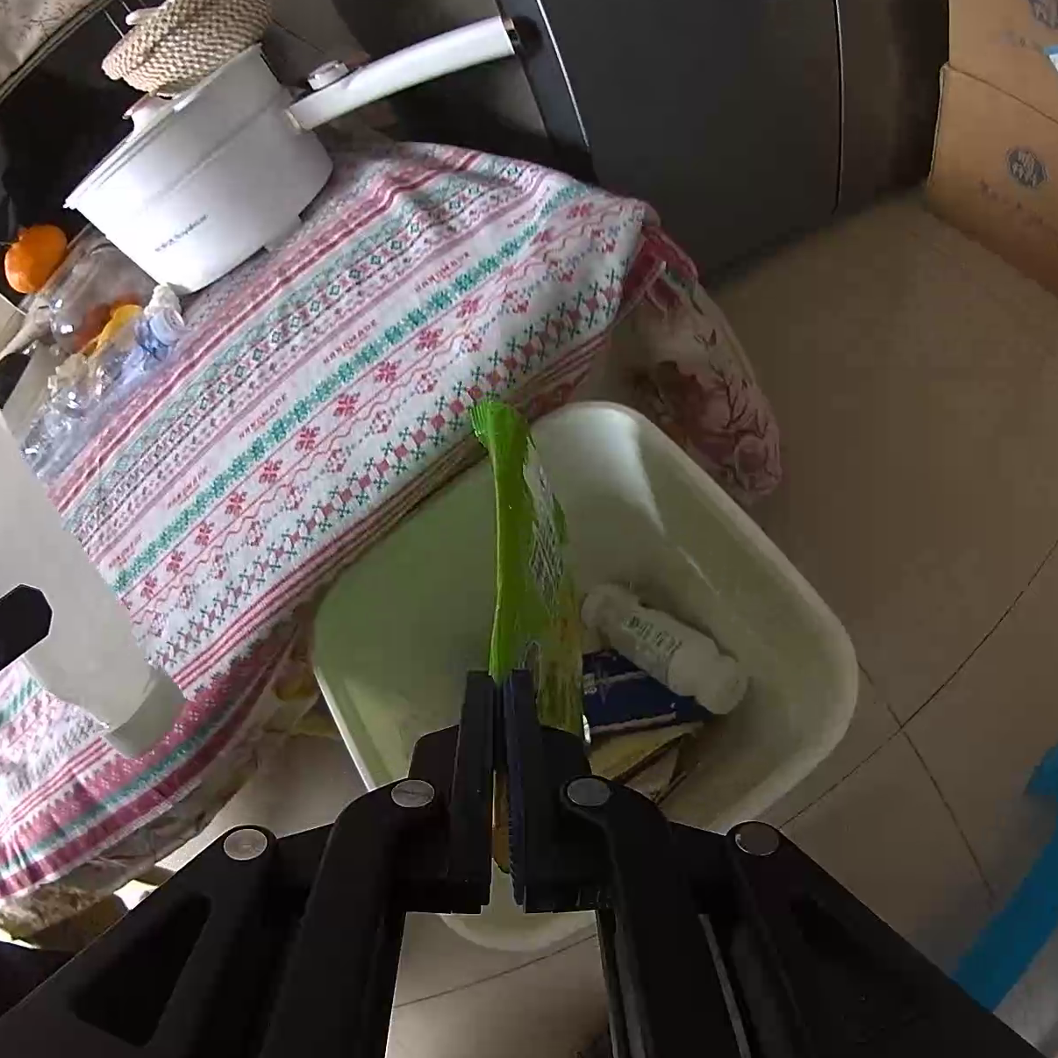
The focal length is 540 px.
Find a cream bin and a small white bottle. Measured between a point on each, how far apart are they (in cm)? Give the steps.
Cream bin: at (758, 546), depth ~ 22.6 cm
Small white bottle: at (663, 648), depth ~ 38.0 cm
Gap in the image plane ~ 7.5 cm
Depth gap = 38.0 - 22.6 = 15.4 cm
Distance = sqrt(gap in the image plane**2 + depth gap**2) = sqrt(7.5**2 + 15.4**2) = 17.1 cm
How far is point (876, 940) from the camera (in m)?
0.042
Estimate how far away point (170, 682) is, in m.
0.168
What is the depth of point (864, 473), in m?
0.462
